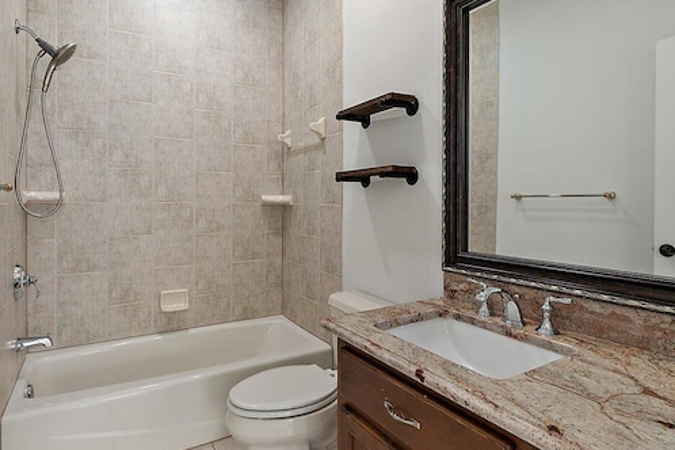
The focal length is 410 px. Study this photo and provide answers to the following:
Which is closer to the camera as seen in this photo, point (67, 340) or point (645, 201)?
point (645, 201)

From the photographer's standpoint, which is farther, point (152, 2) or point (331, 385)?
point (152, 2)

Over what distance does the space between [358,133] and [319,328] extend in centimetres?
122

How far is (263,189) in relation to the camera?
2.88m

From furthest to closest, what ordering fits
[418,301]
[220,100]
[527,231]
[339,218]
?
[220,100] → [339,218] → [418,301] → [527,231]

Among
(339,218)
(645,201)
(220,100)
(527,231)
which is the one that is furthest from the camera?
(220,100)

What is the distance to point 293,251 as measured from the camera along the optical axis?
2.84m

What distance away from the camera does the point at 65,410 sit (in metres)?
1.79

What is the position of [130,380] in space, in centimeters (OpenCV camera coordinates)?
(-122, 91, 243)

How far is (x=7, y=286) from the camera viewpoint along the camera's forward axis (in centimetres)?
171

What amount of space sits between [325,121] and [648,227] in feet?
5.62

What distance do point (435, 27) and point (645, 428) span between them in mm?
1479

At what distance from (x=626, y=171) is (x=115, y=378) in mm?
2658

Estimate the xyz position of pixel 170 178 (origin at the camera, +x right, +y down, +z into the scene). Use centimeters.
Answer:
(-106, -30, 257)

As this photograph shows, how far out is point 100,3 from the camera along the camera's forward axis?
2.31 m

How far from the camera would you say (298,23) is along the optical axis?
106 inches

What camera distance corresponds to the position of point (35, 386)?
2129 millimetres

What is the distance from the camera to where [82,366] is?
2.29 meters

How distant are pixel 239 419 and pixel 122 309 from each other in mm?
1274

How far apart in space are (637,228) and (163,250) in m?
2.42

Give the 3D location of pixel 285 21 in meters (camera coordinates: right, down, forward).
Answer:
(-0.37, -1.47, 2.88)

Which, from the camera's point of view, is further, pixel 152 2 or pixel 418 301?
pixel 152 2

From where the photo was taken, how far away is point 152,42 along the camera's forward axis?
2.46 metres
